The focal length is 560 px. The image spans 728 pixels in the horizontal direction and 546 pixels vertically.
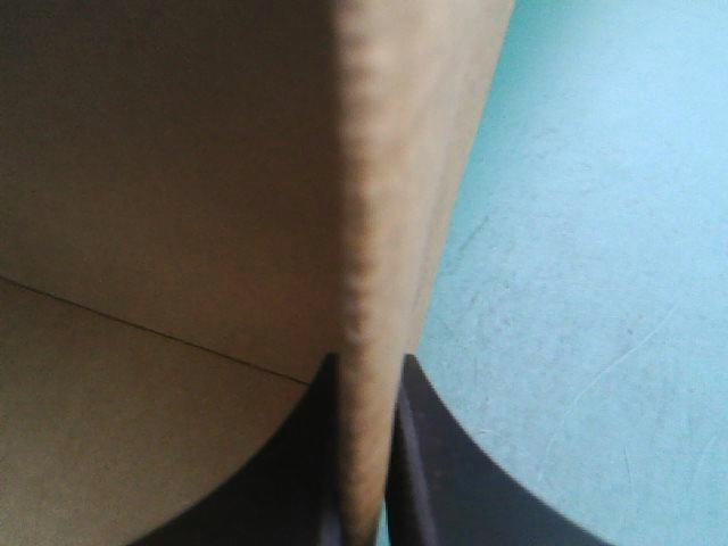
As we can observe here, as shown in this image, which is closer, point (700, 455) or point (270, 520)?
point (270, 520)

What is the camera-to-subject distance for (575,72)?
1.121 feet

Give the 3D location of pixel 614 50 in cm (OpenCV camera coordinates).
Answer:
(15.7, -12.2, 35.3)

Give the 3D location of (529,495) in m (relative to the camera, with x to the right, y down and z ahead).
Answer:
(0.021, 0.031, 0.071)

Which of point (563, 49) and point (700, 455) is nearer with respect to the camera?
point (700, 455)

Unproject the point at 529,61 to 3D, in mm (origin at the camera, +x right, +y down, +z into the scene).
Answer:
(102, -113, 347)

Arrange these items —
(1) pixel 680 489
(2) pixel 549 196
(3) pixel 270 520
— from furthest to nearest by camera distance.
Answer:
(2) pixel 549 196 > (1) pixel 680 489 > (3) pixel 270 520

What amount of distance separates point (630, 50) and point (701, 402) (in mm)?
226

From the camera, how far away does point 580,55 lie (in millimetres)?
351

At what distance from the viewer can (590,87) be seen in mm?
334

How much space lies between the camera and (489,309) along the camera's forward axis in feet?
0.820

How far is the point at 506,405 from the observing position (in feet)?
0.741

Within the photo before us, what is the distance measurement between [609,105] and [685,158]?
0.051 m

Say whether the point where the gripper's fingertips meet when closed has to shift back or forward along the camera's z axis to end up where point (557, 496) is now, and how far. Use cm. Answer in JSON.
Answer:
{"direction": "forward", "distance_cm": 8.4}

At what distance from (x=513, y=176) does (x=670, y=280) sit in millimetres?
88

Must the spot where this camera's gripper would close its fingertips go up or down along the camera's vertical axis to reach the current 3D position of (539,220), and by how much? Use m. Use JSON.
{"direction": "up", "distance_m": 0.045}

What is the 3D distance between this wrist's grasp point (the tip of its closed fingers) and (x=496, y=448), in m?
0.116

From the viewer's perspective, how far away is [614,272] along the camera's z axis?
26.2 cm

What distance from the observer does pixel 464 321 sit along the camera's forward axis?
0.247 meters

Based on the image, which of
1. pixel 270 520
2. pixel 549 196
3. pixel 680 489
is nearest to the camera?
pixel 270 520

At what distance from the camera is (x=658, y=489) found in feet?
0.683

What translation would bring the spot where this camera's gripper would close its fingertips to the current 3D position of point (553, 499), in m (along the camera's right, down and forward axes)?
(0.068, 0.060, 0.084)

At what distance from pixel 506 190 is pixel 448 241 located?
0.046 m

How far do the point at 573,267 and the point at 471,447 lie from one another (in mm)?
199

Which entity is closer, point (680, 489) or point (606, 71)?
point (680, 489)

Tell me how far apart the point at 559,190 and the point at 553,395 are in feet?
0.363

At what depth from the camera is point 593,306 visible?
0.251 m
